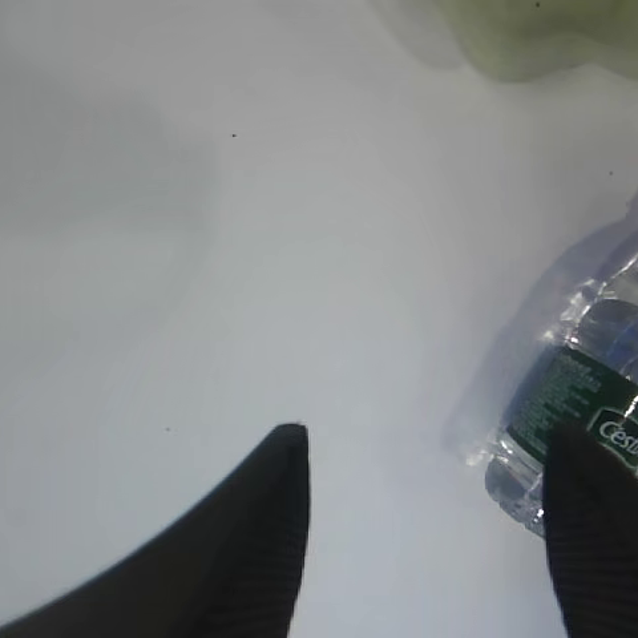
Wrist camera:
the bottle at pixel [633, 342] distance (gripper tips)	200 mm
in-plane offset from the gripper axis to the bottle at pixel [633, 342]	95 mm to the right and 52 mm down
